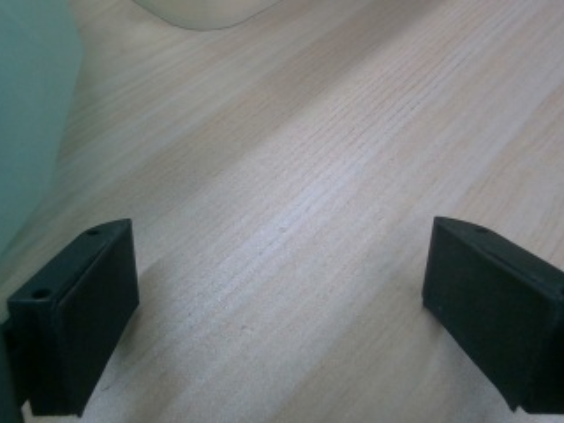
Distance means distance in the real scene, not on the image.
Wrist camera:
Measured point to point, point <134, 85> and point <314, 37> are 76 millimetres apart.
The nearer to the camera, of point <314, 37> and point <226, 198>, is point <226, 198>.
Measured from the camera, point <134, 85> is 142 millimetres away.
